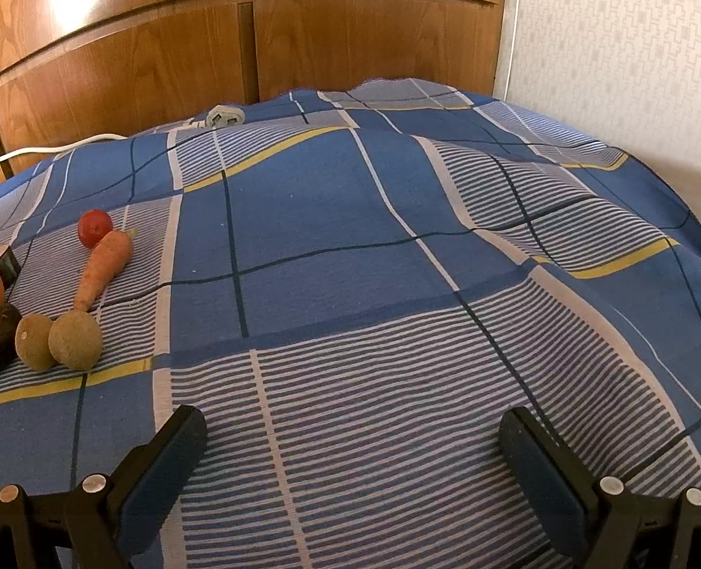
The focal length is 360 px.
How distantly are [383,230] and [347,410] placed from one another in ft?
0.361

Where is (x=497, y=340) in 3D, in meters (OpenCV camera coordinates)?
(0.060, 0.023, 0.136)

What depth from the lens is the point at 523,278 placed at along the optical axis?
0.157m

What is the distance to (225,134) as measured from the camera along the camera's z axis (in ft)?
0.803

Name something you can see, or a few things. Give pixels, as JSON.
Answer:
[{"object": "white wall", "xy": [648, 46]}]

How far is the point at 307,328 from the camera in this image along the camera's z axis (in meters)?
0.142

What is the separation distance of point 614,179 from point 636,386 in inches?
11.89

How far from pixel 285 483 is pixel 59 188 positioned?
354 mm

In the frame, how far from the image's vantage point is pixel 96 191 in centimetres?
24.7

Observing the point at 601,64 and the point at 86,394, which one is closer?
the point at 86,394

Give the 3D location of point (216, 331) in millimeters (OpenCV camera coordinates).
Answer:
(-56, 19, 140)

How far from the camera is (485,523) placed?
8.2 centimetres

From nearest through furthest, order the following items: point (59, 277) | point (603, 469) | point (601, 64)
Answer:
1. point (603, 469)
2. point (59, 277)
3. point (601, 64)

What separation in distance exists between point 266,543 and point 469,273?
14.4 cm

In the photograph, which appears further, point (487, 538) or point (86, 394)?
point (86, 394)

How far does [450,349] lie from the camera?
134 millimetres

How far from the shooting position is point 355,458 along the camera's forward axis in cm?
10.1

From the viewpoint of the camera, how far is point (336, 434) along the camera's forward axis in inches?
4.24
